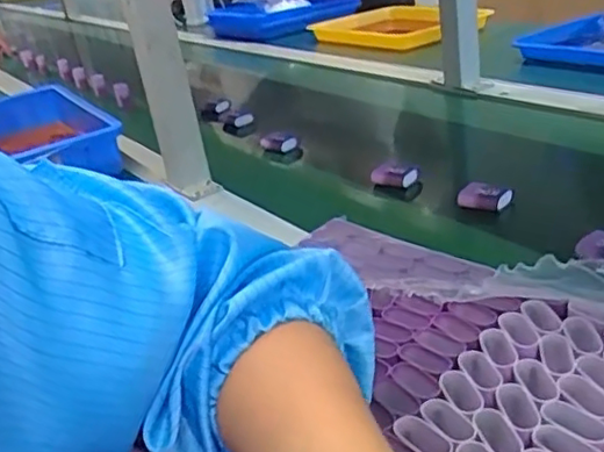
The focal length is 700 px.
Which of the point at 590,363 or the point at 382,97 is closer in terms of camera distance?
the point at 590,363

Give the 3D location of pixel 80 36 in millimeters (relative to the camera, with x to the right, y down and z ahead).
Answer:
(-754, -647, 2435)

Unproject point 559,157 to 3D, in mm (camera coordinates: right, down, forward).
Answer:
(286, -76, 762)

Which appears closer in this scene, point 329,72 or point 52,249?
point 52,249

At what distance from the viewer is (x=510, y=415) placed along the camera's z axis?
0.328 meters

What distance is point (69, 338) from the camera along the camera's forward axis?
10.21 inches

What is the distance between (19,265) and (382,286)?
0.813 feet

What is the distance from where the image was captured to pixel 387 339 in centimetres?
40.6

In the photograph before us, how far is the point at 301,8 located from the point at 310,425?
4.958ft

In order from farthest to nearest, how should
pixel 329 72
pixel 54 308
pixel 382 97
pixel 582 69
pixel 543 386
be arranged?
pixel 329 72 → pixel 382 97 → pixel 582 69 → pixel 543 386 → pixel 54 308

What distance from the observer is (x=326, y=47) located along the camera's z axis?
1.471 metres

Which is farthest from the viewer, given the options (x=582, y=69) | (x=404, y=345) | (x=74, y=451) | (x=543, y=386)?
(x=582, y=69)

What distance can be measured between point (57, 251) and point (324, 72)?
1.132 m

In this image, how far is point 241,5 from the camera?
1.790m

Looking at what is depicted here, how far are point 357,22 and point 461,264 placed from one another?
107.5cm

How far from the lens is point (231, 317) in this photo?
306 mm

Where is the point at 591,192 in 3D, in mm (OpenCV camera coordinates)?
(315, -37, 743)

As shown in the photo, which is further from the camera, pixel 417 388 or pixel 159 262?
pixel 417 388

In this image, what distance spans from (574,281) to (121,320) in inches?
8.83

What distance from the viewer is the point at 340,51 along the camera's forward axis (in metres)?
1.438

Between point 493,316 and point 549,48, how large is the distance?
744 millimetres

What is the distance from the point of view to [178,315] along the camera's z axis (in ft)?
0.949

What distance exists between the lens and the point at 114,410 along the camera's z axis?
284 millimetres
